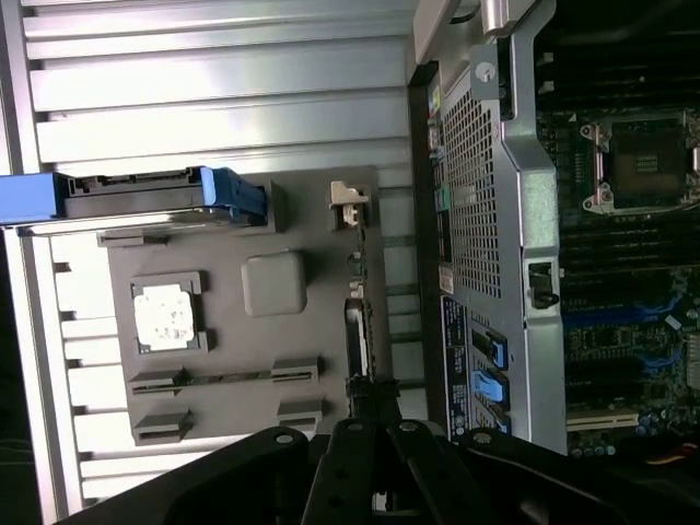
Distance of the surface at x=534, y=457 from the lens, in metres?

Approx. 0.094 m.

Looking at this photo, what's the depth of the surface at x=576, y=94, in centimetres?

Approx. 32.3 cm.

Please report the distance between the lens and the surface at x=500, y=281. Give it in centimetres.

Approx. 21.0 cm.

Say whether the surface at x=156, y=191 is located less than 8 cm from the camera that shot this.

No.

